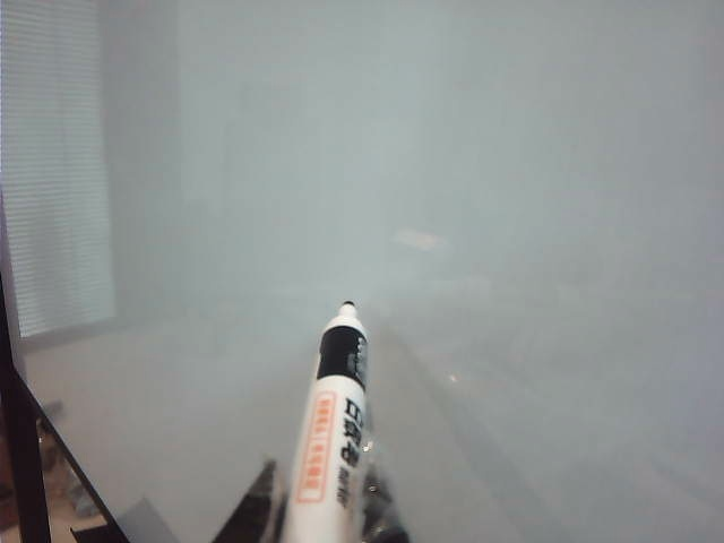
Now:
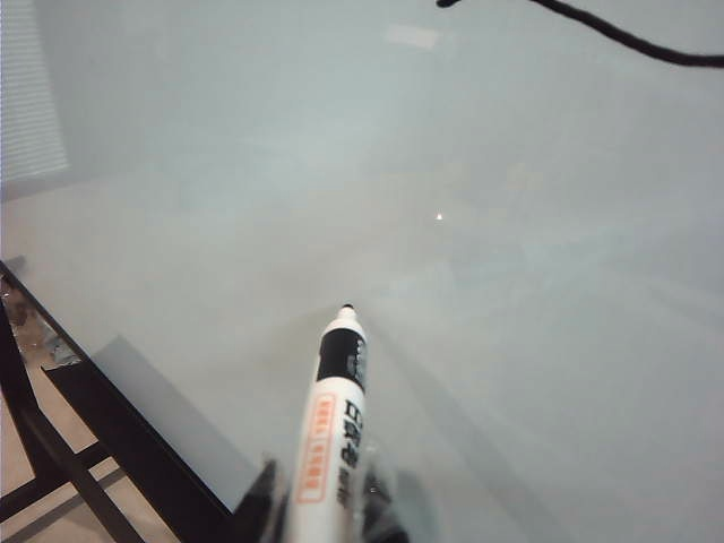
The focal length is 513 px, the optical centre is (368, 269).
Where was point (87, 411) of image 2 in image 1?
out of view
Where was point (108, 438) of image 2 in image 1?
out of view
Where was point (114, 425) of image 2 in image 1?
out of view
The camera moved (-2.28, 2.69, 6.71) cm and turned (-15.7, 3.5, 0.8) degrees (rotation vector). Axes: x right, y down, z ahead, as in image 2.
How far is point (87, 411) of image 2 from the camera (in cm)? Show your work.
Match in image 1: out of view, so can't triangulate
Depth by eye ≈ 45.8 cm
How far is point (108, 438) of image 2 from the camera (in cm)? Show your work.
Match in image 1: out of view, so can't triangulate
Depth by eye ≈ 43.8 cm
